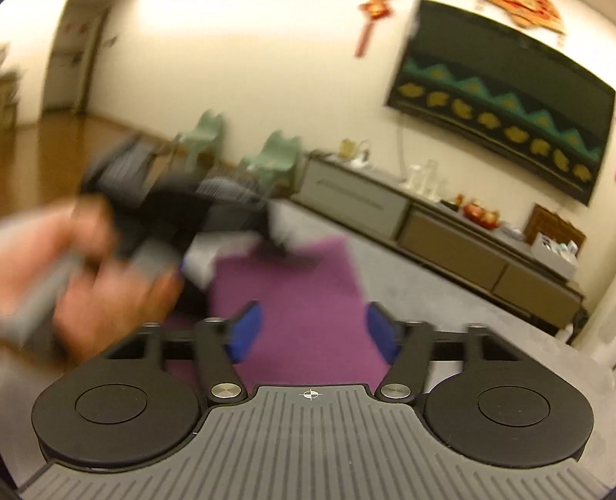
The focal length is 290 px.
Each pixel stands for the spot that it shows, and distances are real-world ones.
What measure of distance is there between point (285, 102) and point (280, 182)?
67.8cm

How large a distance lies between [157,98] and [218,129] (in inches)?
50.32

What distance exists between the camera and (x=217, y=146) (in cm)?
235.9

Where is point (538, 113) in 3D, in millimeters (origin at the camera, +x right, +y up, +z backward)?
(1327, 805, -1169)

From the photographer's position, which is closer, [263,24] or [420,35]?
[420,35]

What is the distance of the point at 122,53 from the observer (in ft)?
9.058

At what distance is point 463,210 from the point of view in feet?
4.969

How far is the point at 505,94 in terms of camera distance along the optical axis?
4.067 feet

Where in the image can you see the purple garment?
[293, 285]

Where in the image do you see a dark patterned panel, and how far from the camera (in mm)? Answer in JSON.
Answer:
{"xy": [501, 104], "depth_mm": 1277}

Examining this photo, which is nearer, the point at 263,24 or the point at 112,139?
the point at 263,24

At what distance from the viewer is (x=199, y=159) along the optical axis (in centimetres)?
240.8

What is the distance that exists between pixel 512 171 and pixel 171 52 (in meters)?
3.486

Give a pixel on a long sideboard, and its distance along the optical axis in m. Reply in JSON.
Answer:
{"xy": [424, 215], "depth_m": 1.445}

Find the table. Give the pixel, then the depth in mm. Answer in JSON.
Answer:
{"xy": [443, 308], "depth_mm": 514}

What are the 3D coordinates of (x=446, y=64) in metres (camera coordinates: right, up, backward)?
(0.810, 1.134, -1.353)

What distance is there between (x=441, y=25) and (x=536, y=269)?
157.6cm

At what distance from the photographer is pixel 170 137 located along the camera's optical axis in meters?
2.693

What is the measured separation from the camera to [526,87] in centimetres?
115.1

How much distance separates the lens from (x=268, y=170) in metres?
1.833
